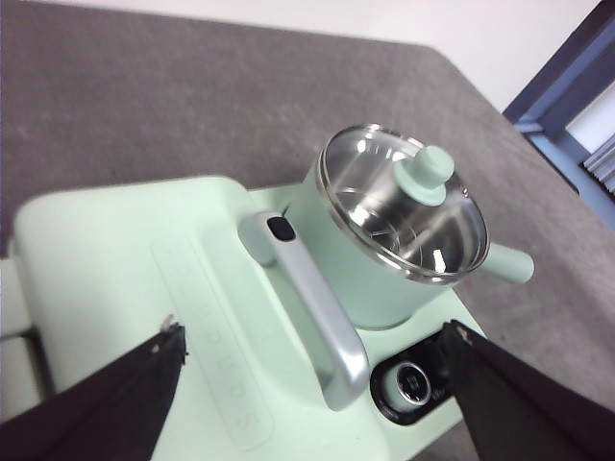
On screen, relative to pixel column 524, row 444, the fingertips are higher.
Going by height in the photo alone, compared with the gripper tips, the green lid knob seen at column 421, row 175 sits higher.
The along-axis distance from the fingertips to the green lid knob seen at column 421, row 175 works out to 21.5 centimetres.
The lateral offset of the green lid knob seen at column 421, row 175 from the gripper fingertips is 7.9 centimetres right.
